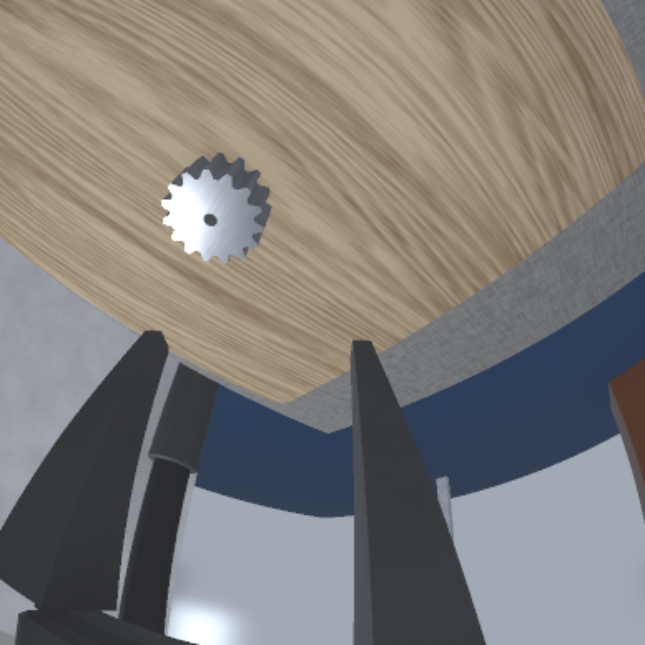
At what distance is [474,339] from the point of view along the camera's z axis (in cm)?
21.7

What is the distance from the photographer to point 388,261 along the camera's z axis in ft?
0.55

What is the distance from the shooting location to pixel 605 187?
4.69 inches

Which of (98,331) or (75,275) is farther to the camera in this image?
(98,331)

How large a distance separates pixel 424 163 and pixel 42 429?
60.2 cm

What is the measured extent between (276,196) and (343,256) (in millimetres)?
47

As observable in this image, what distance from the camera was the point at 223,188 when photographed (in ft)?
0.40

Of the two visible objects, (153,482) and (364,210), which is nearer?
(364,210)

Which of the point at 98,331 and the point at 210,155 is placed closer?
the point at 210,155

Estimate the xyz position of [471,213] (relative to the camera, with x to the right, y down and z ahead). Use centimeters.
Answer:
(7.4, -5.2, 14.3)

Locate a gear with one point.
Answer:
(218, 201)

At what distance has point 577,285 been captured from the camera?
0.569 feet

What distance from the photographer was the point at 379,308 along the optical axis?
0.20 meters

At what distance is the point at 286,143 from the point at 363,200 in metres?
0.04

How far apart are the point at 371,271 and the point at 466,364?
0.413 feet

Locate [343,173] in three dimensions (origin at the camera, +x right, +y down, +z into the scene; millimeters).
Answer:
(9, -65, 133)

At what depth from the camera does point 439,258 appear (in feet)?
0.54

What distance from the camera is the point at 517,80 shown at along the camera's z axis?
0.299ft
